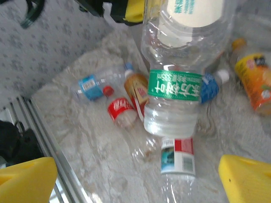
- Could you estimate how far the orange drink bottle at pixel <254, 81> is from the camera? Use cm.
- Around 34.0 centimetres.
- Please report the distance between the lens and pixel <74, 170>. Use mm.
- Around 407 millimetres.
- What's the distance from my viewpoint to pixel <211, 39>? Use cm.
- Around 9.9 centimetres.
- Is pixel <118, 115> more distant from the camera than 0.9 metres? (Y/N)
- N.
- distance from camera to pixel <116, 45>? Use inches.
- Around 25.8 inches.
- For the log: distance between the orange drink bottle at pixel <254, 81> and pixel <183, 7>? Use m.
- Around 0.327 metres.
